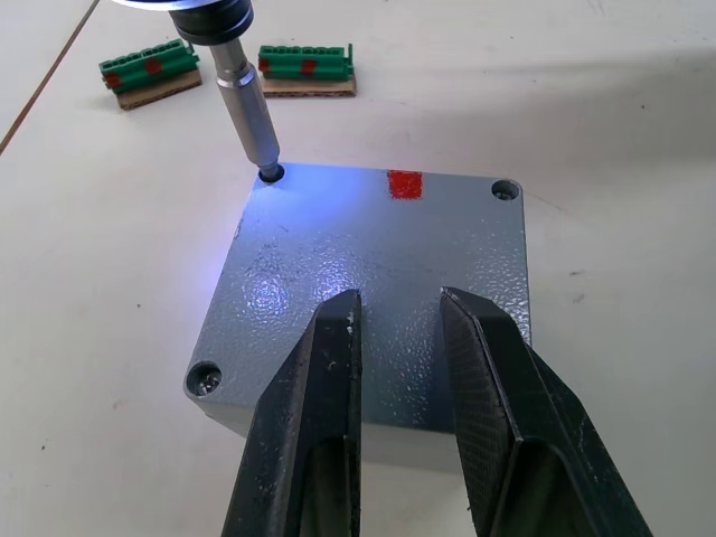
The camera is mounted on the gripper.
### If the arm carries something sideways from the green terminal block at (280, 62) to the green connector at (138, 69), which direction does it move across the picture, right or left?
Left

### From the camera's view, the green terminal block at (280, 62) is on which side of the green connector at (138, 69): right or left?
Right

